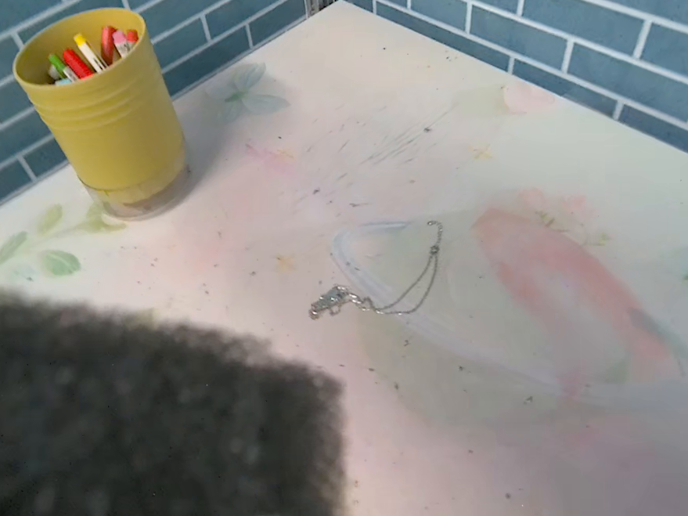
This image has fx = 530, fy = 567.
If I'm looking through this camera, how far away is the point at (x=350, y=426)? About 0.384 m.
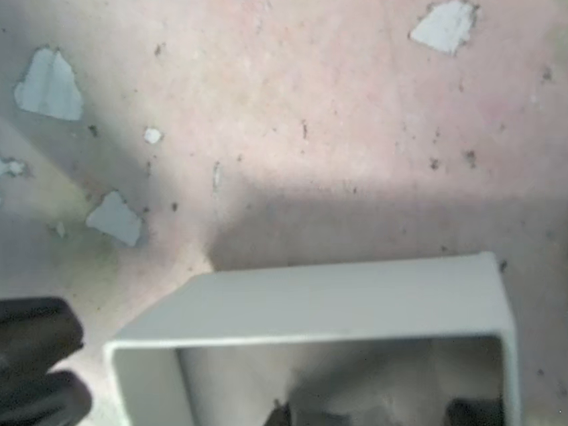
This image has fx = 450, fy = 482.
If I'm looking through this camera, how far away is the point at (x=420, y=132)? About 0.093 m.
